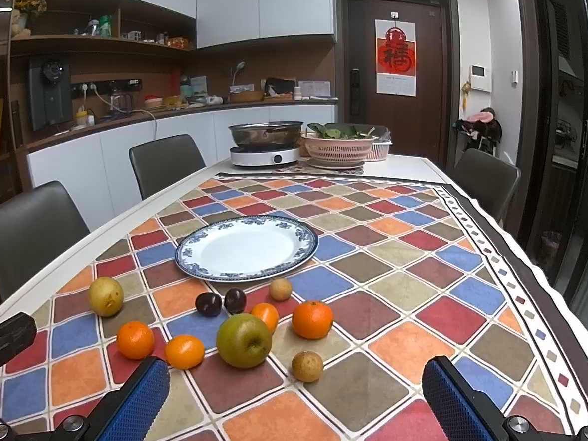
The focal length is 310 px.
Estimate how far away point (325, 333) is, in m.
0.288
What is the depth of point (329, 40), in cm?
177.0
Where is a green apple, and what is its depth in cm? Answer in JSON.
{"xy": [243, 340], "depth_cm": 24.7}
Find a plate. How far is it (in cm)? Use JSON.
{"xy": [305, 242], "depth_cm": 46.0}
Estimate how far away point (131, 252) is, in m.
0.477
